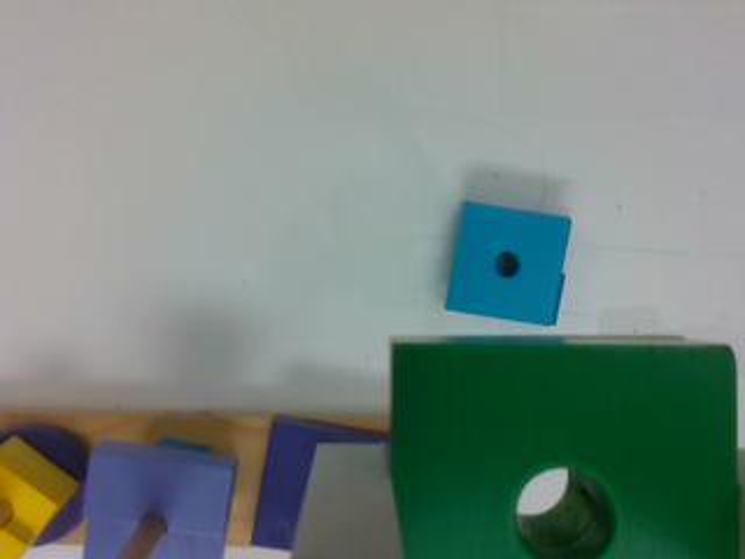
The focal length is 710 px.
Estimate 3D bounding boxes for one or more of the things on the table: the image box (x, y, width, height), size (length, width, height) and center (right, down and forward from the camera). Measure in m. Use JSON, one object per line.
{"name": "blue square block", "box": [445, 203, 125, 123], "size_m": [0.070, 0.069, 0.026], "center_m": [0.086, -0.010, 0.464]}

